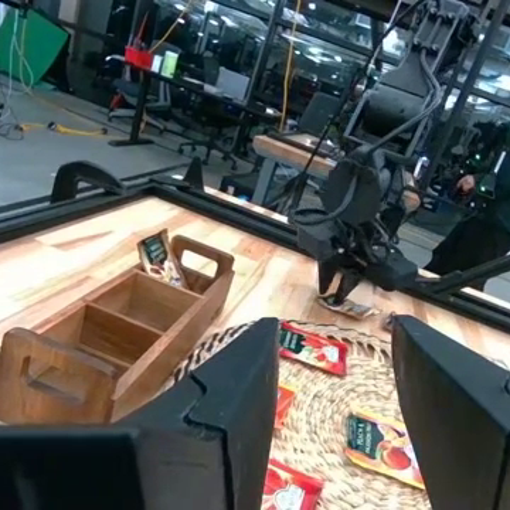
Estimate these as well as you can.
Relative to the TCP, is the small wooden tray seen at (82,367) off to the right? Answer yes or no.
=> No.
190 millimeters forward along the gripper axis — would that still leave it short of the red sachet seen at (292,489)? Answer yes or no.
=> No.
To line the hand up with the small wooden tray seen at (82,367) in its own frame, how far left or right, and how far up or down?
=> 13.1 centimeters to the left; 8.9 centimeters down.
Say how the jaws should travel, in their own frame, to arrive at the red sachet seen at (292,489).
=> 1.3 centimeters to the left; 18.9 centimeters down; 13.5 centimeters forward.
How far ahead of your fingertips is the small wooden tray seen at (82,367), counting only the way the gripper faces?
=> 12.4 centimeters.
